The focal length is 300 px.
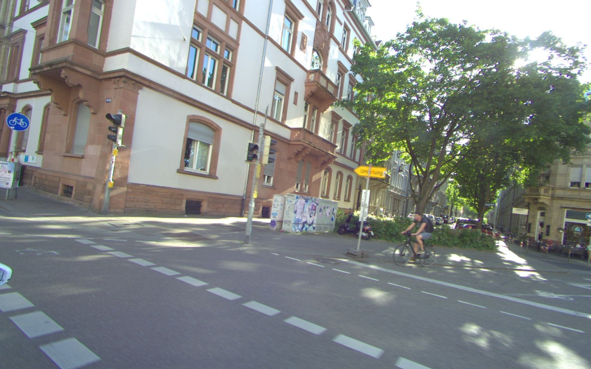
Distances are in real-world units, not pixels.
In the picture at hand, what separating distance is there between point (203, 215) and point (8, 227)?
7681 millimetres

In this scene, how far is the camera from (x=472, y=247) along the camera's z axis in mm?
17868

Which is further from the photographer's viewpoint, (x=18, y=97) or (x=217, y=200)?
(x=18, y=97)

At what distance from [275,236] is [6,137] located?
1745 cm

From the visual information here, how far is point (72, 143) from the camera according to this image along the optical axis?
12.8m

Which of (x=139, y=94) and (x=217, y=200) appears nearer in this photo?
(x=139, y=94)

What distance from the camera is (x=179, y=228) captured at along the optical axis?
10.1 meters

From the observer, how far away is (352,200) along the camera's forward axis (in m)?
30.3

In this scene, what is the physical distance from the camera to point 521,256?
18.7 metres

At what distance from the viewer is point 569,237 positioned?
32.0m

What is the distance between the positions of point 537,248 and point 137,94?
33719 millimetres

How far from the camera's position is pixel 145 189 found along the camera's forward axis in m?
11.7

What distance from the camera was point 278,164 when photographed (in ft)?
61.8

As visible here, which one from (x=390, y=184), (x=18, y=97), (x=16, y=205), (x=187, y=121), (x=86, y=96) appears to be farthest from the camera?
(x=390, y=184)

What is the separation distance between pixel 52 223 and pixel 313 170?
16.6m

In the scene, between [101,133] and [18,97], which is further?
[18,97]

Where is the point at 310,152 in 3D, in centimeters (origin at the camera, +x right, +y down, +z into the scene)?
(92, -267, 2078)

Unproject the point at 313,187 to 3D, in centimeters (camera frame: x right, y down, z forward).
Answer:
(128, -40, 2288)

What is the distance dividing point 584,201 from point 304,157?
2478 centimetres

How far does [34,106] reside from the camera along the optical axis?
52.8ft

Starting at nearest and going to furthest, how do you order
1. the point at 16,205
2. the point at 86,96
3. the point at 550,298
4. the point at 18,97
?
the point at 550,298 < the point at 16,205 < the point at 86,96 < the point at 18,97

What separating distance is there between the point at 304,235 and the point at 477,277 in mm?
6460

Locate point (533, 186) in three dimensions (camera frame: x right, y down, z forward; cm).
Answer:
(2009, -55, 2576)
